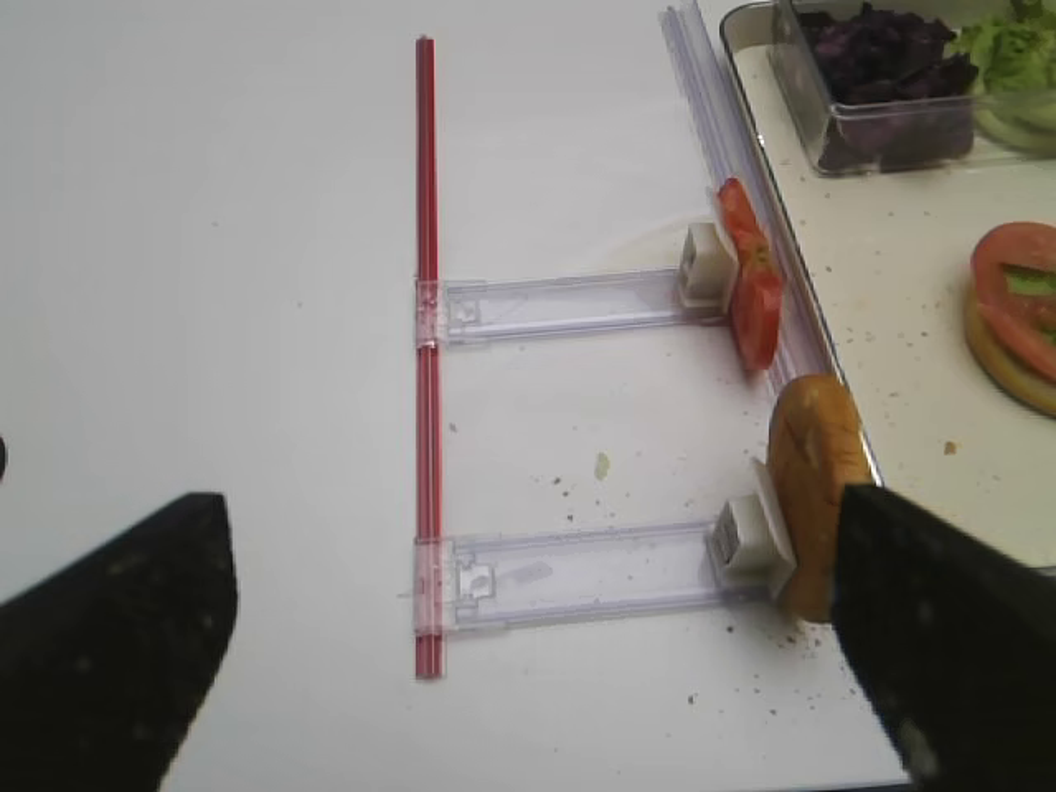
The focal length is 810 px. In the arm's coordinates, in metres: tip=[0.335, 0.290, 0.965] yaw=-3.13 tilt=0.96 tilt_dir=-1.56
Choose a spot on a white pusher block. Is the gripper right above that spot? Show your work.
White pusher block: at (746, 535)
Spot straight below the gripper: (529, 752)
Error right in the picture ≈ 0.079 m
Error up in the picture ≈ 0.064 m
Picture right, in the arm's axes = (cos(yaw), sin(yaw)) = (cos(-3.13), sin(-3.13)) = (-1.000, -0.012)
Picture up, in the arm's axes = (-sin(yaw), cos(yaw)) = (0.012, -1.000)
Move = error right * picture right + error up * picture up = 0.079 * (-1.000, -0.012) + 0.064 * (0.012, -1.000) = (-0.078, -0.065) m
Goal = tip + move = (0.335, 0.290) + (-0.078, -0.065) = (0.257, 0.225) m
Distance to move = sqrt((-0.078)^2 + (-0.065)^2) = 0.102 m
Lined up (within 0.02 m)? 0.102 >= 0.02, so no
